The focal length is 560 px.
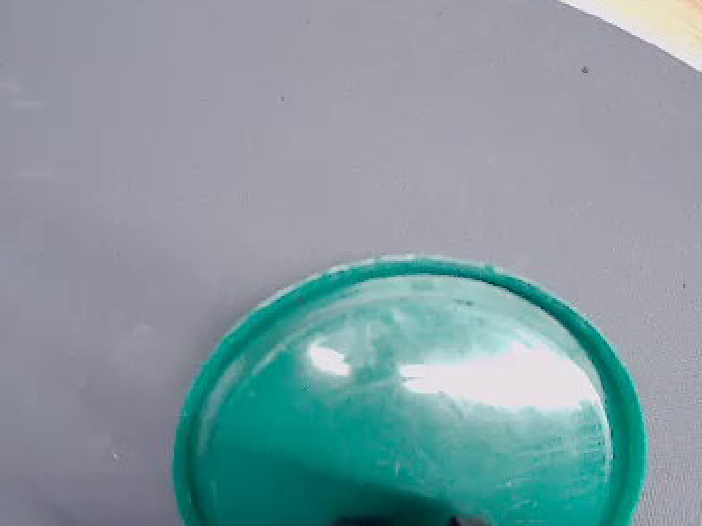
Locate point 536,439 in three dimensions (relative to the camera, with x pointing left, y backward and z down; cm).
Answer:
(-3.1, -8.6, 3.1)

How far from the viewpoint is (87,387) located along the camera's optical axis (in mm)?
95

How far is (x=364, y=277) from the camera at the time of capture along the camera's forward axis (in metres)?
0.088

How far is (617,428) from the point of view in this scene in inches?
3.31

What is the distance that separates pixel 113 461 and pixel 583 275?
100 millimetres

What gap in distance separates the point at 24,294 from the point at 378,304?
8.0 cm

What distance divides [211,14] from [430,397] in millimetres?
86

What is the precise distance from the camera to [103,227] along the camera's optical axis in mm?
97

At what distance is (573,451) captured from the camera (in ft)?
0.280

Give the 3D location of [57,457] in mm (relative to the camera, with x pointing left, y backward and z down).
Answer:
(70, -94, 46)

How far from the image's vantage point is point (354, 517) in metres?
0.087

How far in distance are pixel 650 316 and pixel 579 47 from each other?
2.18 inches

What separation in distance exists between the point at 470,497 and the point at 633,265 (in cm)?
5.2

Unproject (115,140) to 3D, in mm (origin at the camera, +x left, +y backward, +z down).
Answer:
(49, -98, -24)

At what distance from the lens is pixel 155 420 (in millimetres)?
93

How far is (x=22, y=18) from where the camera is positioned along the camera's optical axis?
0.104 m

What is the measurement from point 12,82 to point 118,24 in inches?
1.53

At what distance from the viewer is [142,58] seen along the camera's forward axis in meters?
0.099
